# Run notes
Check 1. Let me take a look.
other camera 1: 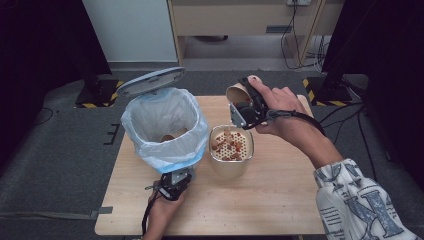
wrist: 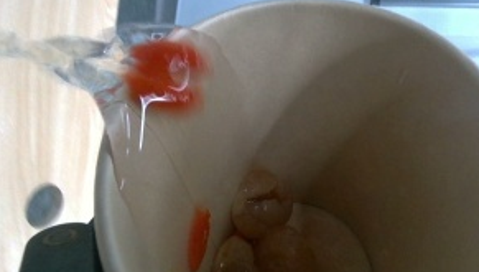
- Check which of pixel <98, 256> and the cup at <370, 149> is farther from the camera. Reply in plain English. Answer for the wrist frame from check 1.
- The cup at <370, 149> is deeper.
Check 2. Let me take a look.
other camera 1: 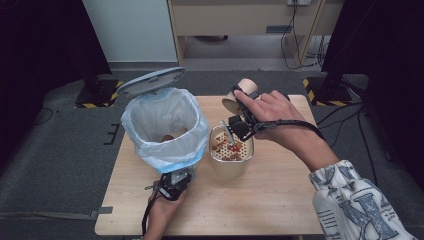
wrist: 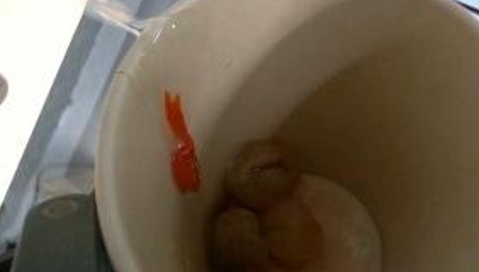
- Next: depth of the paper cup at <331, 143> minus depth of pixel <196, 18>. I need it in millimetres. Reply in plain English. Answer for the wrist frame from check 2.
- The paper cup at <331, 143> sits 56 millimetres further back.
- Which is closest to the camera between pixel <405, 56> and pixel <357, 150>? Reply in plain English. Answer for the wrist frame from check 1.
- I'd say pixel <405, 56>.
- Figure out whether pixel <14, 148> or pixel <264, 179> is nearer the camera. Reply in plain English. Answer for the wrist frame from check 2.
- pixel <264, 179>
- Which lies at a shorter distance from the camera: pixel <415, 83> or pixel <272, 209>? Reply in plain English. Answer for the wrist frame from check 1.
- It looks like pixel <415, 83> is nearer.
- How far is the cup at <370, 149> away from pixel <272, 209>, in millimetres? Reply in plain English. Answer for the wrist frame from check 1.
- They're about 41 millimetres apart.
